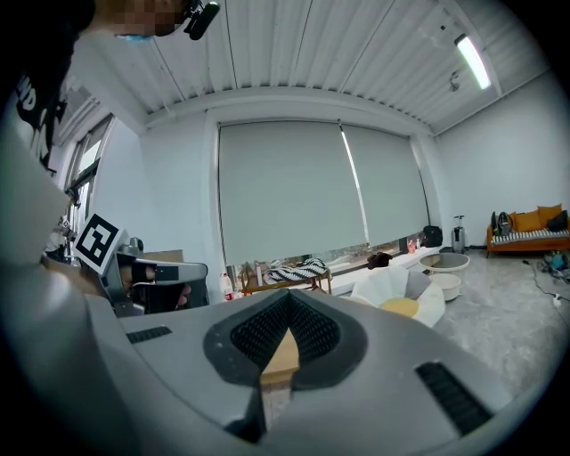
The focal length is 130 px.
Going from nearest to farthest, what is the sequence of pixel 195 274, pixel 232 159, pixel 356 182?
pixel 195 274, pixel 232 159, pixel 356 182

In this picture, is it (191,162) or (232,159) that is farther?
(232,159)

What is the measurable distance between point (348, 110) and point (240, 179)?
1863 mm

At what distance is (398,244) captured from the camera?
6.036 feet

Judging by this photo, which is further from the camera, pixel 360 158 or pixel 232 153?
pixel 360 158

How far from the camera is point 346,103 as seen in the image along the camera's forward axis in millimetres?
1451

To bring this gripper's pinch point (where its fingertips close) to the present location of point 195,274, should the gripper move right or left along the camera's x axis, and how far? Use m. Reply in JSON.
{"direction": "left", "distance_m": 0.123}

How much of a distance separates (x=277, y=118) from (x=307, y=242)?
66.75 inches

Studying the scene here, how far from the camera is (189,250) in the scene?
3.719ft

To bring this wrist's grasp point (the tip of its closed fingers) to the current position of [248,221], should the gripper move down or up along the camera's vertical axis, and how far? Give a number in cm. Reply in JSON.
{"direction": "up", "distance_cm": 7.0}

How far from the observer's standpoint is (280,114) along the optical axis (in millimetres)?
1550

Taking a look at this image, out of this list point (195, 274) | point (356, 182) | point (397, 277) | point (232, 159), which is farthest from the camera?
point (356, 182)

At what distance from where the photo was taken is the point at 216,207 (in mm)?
1366

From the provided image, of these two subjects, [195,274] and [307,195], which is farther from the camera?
[307,195]

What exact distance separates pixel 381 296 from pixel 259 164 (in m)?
1.950

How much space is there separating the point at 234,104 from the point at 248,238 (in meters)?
1.676

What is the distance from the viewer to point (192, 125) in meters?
1.239

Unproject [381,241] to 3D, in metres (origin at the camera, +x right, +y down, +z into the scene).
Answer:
(1.262, 0.260, 1.619)

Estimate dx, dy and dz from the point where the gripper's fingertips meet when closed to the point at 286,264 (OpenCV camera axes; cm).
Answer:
(-3.1, 43.9, 144.9)

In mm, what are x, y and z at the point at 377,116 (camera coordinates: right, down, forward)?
(1429, -1742, 1601)

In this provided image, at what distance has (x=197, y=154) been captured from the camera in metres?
1.218

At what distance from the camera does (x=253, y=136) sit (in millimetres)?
1505

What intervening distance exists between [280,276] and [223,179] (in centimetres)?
123.1

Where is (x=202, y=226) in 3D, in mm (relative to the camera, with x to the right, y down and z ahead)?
(-837, 36, 1158)

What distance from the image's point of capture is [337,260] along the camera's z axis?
173.0 cm

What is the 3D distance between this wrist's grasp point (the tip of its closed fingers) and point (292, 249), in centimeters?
136.7

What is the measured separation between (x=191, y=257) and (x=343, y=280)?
5.393 ft
